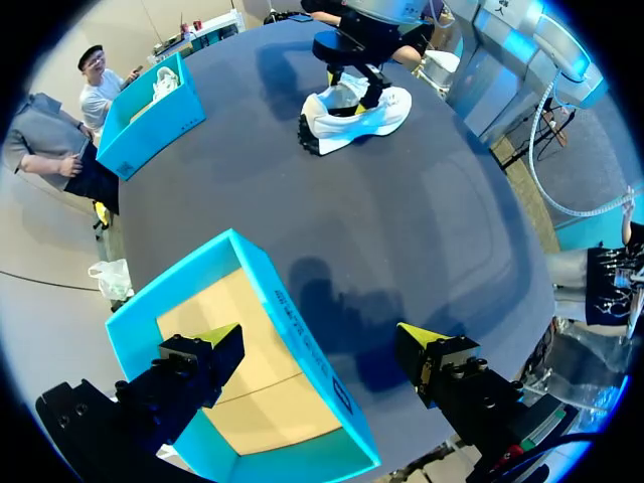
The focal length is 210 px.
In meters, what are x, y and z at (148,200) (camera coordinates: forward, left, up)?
(0.388, 0.421, 0.111)

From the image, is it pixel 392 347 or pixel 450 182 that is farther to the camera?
pixel 450 182

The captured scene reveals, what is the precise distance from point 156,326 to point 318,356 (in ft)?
1.106

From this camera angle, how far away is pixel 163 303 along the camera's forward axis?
0.283m

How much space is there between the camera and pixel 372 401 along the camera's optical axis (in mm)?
308

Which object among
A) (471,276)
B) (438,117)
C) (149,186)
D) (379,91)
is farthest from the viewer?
(438,117)

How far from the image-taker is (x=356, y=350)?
0.329 metres

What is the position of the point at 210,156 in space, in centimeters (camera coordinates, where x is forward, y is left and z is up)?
(40.7, 24.8, 20.4)

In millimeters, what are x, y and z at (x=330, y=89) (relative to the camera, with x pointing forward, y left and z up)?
(336, -20, 309)

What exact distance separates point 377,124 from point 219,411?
2.192 feet

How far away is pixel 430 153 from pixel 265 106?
1.362ft

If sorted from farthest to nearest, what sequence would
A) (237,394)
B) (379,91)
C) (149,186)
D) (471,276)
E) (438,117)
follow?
(438,117) > (149,186) > (471,276) > (237,394) > (379,91)

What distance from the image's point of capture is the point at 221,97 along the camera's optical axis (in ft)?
1.483

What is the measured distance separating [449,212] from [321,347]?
0.362 m

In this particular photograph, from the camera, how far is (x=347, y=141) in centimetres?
39.7

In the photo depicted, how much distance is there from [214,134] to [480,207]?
2.150 feet

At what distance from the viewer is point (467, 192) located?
39.2 cm

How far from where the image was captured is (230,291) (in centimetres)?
34.4

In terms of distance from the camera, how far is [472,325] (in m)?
0.334

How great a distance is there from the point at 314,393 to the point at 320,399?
0.67 inches

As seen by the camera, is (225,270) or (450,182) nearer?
(225,270)

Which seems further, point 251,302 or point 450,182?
point 450,182

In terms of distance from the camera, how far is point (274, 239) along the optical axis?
0.367 meters
